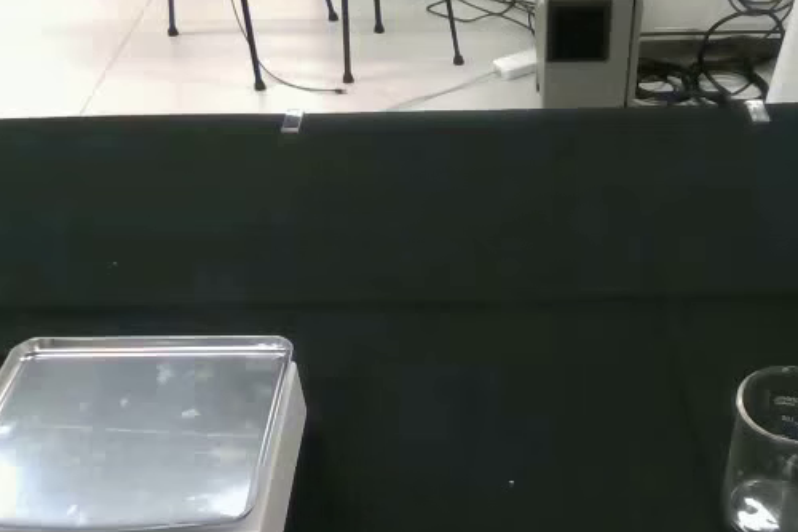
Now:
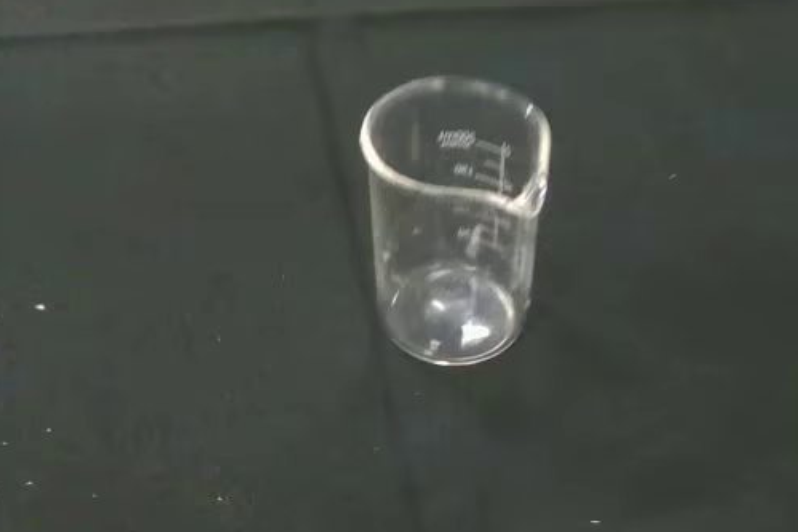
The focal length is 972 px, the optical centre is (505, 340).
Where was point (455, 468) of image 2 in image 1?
out of view
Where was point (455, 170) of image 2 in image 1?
[782, 418]
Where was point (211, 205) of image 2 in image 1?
[605, 421]
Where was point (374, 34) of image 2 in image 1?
[702, 306]
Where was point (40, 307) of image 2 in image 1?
[510, 479]
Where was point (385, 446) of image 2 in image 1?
out of view
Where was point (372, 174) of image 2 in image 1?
[739, 423]
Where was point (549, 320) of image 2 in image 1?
out of view
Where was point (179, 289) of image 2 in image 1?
[591, 476]
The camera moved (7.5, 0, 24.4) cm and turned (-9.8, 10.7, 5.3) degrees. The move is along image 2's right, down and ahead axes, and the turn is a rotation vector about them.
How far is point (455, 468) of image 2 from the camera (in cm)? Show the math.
In image 1: out of view, so can't triangulate
Estimated depth: about 36.9 cm
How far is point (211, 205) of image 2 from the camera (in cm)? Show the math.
In image 1: (605, 421)
Lens distortion: small
Without the rotation = (605, 421) rotated by (9.8, -10.7, -5.3) degrees = (422, 253)
Shift in x = 422 - 211 = 211 px
Pixels from centre = 422 - 505 = -83 px
Depth = (focal length * move right - pixels from centre * move ahead) / shift = (972 * 7.5 - (-83) * 24.4) / 211 = (7290 - (-2025.2)) / 211 = 9315.2 / 211 = 44.1 cm
